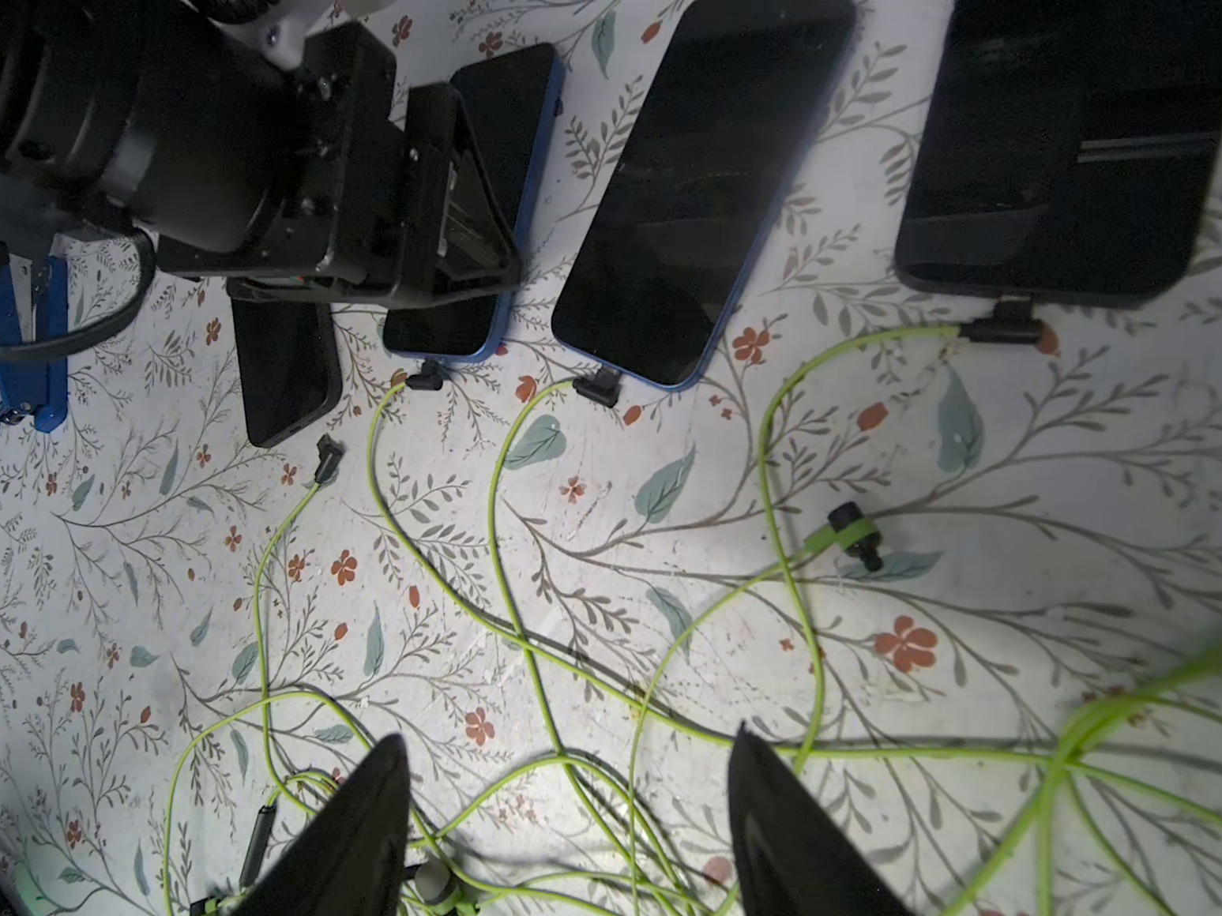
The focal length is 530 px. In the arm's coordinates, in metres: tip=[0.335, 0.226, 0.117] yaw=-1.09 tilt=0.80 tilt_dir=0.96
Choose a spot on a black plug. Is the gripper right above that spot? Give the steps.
Black plug: pixel (333, 452)
Spot straight below the gripper: (704, 685)
Gap right in the picture ≈ -0.188 m
Gap up in the picture ≈ 0.096 m
Picture right, in the arm's axes = (cos(yaw), sin(yaw)) = (cos(-1.09), sin(-1.09)) = (0.462, -0.887)
Picture up, in the arm's axes = (-sin(yaw), cos(yaw)) = (0.887, 0.462)
Move = gap right × picture right + gap up × picture up = -0.188 × (0.462, -0.887) + 0.096 × (0.887, 0.462) = (-0.002, 0.211) m
Target = tip + move = (0.335, 0.226) + (-0.002, 0.211) = (0.333, 0.437) m
Distance to move = √((-0.002)² + 0.211²) = 0.211 m
Lined up (within 0.02 m)? 0.211 ≥ 0.02, so no
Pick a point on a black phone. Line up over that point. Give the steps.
Black phone: pixel (750, 70)
Spot straight below the gripper: (704, 685)
Gap right in the picture ≈ 0.031 m
Gap up in the picture ≈ 0.215 m
Picture right, in the arm's axes = (cos(yaw), sin(yaw)) = (cos(-1.09), sin(-1.09)) = (0.462, -0.887)
Picture up, in the arm's axes = (-sin(yaw), cos(yaw)) = (0.887, 0.462)
Move = gap right × picture right + gap up × picture up = 0.031 × (0.462, -0.887) + 0.215 × (0.887, 0.462) = (0.205, 0.072) m
Target = tip + move = (0.335, 0.226) + (0.205, 0.072) = (0.540, 0.298) m
Distance to move = √(0.205² + 0.072²) = 0.217 m
Lined up before moving (within 0.02 m)? 0.217 ≥ 0.02, so no
